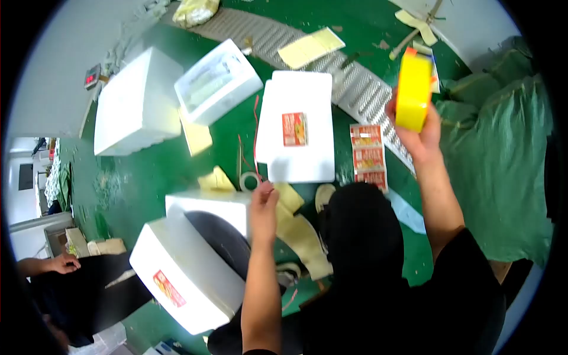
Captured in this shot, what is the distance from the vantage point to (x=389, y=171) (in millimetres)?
701

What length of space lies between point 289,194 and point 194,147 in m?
0.53

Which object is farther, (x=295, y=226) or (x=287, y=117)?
(x=295, y=226)

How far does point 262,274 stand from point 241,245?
19.1 centimetres

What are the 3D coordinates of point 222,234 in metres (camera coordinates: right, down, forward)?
(-0.188, 0.180, 0.541)

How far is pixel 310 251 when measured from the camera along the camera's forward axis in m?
0.73

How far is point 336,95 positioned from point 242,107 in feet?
1.40

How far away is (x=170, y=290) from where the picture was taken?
387mm

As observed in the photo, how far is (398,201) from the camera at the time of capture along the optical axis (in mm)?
702

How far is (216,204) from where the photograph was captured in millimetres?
569

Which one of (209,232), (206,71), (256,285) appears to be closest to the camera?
(256,285)

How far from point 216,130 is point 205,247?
1.805ft

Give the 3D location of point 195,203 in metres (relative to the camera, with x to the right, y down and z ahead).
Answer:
(-0.296, 0.089, 0.571)

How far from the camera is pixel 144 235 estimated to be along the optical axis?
388 mm

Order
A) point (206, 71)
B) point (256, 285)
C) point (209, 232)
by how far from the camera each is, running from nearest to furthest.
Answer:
point (256, 285) → point (209, 232) → point (206, 71)

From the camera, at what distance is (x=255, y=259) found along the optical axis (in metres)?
0.36

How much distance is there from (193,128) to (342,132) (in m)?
0.71

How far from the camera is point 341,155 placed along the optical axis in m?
0.73

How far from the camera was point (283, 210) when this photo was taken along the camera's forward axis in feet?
2.40

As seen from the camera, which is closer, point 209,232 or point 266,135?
point 209,232

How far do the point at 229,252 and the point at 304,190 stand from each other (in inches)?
15.86

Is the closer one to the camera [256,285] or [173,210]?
[256,285]

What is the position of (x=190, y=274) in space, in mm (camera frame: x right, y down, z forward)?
(-291, 308, 467)
